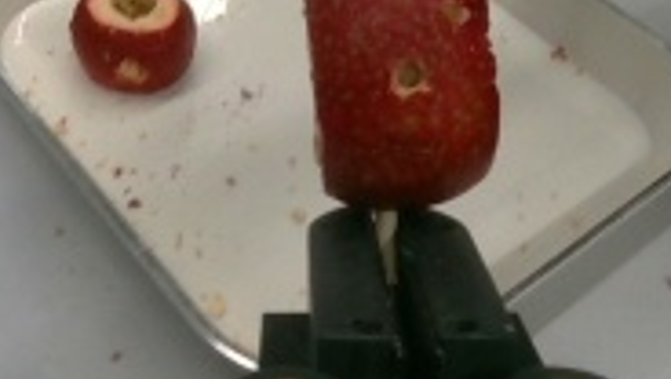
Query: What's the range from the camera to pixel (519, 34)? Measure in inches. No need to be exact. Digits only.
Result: 9
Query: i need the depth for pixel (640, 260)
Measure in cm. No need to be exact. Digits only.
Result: 19
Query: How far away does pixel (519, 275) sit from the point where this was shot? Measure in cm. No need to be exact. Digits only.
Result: 18
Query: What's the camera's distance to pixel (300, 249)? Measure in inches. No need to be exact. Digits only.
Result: 7
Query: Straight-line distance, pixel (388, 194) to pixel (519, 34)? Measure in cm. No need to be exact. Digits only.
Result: 16
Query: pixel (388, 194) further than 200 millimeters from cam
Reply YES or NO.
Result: NO
